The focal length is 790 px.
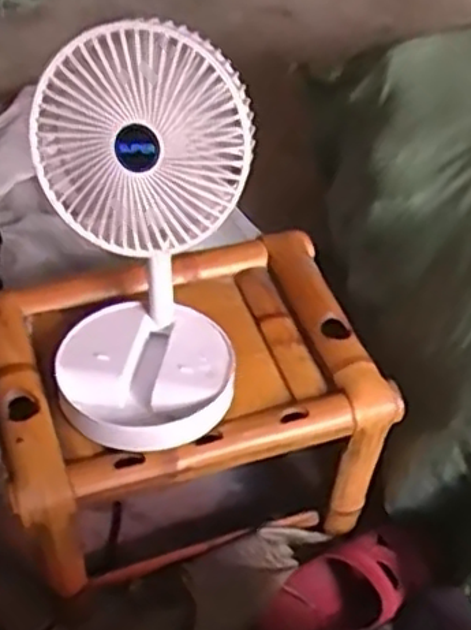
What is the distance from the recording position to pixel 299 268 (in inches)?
33.54

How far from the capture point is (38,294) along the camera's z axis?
810 mm

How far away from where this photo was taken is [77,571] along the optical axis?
2.401 ft

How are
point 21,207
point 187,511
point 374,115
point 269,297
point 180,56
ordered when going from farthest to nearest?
point 21,207, point 374,115, point 187,511, point 269,297, point 180,56

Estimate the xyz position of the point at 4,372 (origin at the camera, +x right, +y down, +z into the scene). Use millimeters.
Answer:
(-215, 53, 726)

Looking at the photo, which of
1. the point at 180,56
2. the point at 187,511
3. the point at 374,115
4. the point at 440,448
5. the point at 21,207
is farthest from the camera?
the point at 21,207

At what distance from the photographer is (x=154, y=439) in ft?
2.213

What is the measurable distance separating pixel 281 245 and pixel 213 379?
0.226 m

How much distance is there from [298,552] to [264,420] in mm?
222

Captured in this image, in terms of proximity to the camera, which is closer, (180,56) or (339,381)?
(180,56)

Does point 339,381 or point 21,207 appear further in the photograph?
point 21,207

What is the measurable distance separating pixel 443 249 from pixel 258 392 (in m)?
0.271

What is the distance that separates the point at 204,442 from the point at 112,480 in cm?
8.9

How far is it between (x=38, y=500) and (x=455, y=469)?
0.389 metres

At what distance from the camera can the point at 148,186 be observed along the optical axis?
2.050 feet

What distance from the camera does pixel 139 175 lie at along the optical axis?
62.4 cm

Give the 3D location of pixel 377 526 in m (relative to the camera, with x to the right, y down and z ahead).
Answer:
(0.157, 0.233, 0.859)

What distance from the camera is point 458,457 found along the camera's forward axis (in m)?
0.739

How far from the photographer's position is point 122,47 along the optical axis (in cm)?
58.6

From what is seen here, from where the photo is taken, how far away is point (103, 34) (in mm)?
581

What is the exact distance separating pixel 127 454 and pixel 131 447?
0.013m

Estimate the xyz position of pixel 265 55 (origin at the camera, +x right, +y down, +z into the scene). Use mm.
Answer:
(61, -547, 1808)
